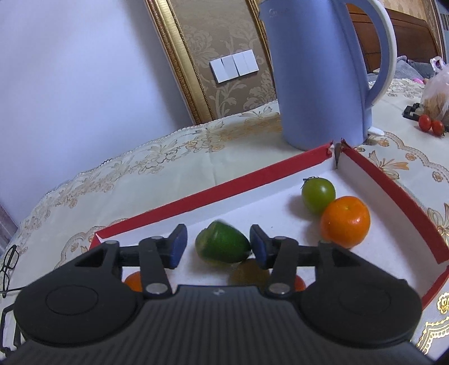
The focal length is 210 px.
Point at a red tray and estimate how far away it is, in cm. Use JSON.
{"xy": [391, 184], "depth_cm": 14.0}
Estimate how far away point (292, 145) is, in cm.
30.8
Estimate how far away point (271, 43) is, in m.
0.238
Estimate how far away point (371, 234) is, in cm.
14.3
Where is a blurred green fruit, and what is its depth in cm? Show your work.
Position in the image: (222, 246)
Edges: (212, 261), (235, 228)
Size in the image = √((235 − 212)² + (261 − 228)²) = 40 px
Real size ≈ 2.8 cm
Depth = focal length × real size / size in the image = 210 × 2.8 / 40 = 14.7 cm
